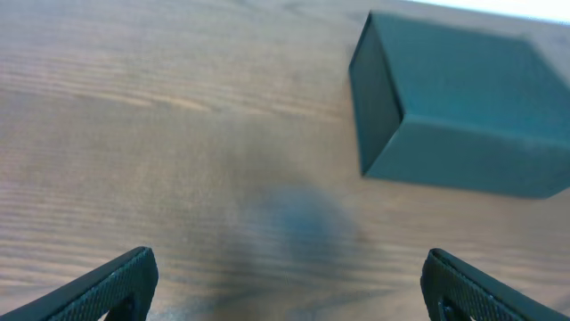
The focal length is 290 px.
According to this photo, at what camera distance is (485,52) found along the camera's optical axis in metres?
0.30

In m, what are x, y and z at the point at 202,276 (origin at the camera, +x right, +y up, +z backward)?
(-0.064, -0.087, -0.217)

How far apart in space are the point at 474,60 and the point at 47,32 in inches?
19.11

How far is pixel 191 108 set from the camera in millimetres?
313

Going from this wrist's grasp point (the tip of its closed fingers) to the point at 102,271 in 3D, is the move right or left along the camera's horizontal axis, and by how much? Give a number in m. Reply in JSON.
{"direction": "left", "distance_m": 0.046}

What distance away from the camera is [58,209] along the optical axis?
0.23 m

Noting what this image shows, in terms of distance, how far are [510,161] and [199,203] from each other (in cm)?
28.2

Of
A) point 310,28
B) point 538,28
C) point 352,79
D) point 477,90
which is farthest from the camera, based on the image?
point 538,28

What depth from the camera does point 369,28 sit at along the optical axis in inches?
12.36

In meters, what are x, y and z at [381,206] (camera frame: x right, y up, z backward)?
(0.090, -0.043, -0.275)

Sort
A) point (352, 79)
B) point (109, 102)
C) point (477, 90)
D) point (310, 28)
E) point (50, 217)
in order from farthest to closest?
point (310, 28)
point (352, 79)
point (109, 102)
point (477, 90)
point (50, 217)

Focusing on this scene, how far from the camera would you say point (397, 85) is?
0.773 ft

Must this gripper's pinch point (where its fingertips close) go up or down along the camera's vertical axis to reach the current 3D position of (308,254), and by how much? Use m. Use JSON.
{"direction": "down", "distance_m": 0.043}

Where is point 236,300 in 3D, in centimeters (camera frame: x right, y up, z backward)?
(-3.7, -10.3, -21.1)

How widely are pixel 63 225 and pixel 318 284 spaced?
0.20m

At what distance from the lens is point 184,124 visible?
29.9 centimetres

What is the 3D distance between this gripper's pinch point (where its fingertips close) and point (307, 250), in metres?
0.15

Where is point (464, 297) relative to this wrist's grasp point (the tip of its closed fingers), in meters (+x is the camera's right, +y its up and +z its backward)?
(0.046, -0.001, 0.022)

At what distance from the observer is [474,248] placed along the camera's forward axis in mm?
264

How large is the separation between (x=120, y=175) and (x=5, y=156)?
0.326ft

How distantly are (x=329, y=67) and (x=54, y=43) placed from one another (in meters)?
0.34

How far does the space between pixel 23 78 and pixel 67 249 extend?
0.21 metres

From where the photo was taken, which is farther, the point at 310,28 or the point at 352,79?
the point at 310,28

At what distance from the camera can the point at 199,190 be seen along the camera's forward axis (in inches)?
10.16

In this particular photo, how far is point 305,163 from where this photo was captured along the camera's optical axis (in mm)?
291

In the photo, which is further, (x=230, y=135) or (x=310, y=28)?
(x=310, y=28)
